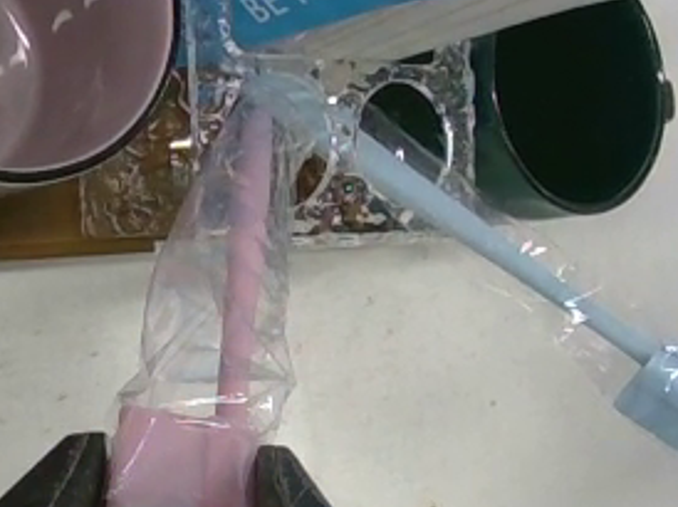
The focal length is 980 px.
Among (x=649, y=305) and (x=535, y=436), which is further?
(x=649, y=305)

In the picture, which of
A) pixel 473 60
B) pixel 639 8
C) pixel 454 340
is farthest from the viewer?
pixel 454 340

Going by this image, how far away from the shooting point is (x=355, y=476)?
41.7 centimetres

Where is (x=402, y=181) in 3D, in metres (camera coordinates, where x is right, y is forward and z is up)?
(0.018, 0.293, 0.020)

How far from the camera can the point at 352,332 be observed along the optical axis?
421 millimetres

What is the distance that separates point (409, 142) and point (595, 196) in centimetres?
8.9

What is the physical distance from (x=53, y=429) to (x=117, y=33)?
0.485 ft

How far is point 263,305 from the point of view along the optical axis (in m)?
0.165

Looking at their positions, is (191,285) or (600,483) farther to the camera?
(600,483)

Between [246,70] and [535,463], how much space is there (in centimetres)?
29.3

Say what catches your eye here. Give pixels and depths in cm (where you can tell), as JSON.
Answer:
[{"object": "pink toothbrush", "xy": [231, 280], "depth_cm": 16.7}, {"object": "blue toothbrush", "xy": [538, 280], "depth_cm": 28.5}, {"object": "crinkled clear holder", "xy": [129, 199]}]

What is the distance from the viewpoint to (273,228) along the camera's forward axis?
0.188 m

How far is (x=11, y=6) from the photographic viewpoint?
297mm

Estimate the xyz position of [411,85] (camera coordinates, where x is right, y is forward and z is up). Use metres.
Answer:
(0.021, 0.307, 0.050)

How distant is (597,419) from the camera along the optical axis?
517 millimetres

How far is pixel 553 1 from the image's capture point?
0.852ft

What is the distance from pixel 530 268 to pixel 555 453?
23.6cm

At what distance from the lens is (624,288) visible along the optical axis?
534 millimetres
